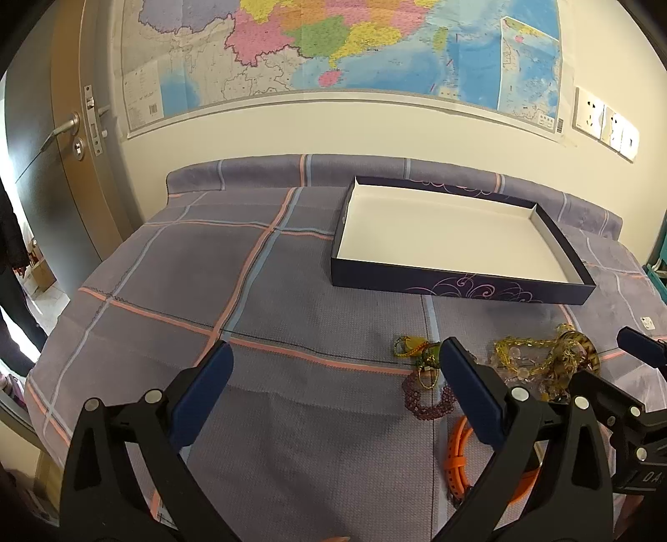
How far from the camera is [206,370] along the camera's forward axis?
0.260 feet

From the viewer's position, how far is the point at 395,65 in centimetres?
29.0

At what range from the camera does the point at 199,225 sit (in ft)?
0.992

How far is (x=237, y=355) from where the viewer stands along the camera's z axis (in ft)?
0.565

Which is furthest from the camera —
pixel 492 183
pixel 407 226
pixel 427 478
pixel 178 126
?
pixel 178 126

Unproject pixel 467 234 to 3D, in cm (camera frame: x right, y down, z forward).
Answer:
(16.1, -4.2, 28.2)

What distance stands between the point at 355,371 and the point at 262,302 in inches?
3.89

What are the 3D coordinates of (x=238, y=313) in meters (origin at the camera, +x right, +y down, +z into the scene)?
(-0.081, 0.037, 0.202)

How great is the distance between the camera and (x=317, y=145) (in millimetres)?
397

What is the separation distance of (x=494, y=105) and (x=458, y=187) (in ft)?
0.571

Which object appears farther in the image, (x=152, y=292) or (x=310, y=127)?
(x=310, y=127)

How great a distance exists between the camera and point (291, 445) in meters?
0.124

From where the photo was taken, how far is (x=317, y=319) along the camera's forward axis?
0.655 feet

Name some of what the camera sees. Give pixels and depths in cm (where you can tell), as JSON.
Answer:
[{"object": "padded headboard", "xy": [292, 171], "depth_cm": 40.7}, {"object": "bed", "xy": [259, 292], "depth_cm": 22.0}, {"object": "door", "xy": [63, 138]}, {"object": "orange strap", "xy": [457, 455], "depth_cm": 11.1}, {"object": "wall map", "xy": [334, 50], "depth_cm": 28.7}, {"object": "purple bracelet", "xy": [425, 396]}]

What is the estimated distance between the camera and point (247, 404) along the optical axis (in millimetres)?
143

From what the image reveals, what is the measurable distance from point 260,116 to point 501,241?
1.378ft

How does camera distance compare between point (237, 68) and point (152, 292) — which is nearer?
point (152, 292)

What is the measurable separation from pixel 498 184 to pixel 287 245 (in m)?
0.360
